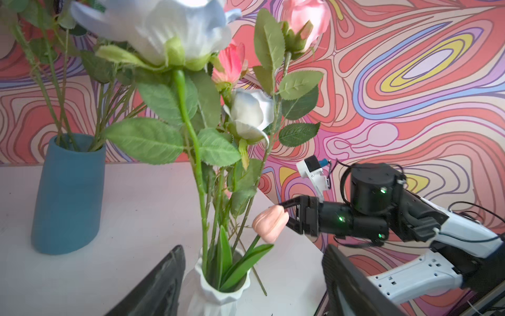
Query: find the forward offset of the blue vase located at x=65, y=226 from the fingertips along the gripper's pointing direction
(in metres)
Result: 0.172
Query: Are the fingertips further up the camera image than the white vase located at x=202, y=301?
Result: yes
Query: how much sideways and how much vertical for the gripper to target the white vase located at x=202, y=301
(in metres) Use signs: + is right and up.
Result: [-0.056, -0.134]
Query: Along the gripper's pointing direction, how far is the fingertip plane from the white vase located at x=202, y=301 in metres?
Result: 0.044
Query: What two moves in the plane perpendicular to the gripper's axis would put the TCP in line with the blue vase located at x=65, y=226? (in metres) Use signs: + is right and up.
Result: [-0.345, -0.168]
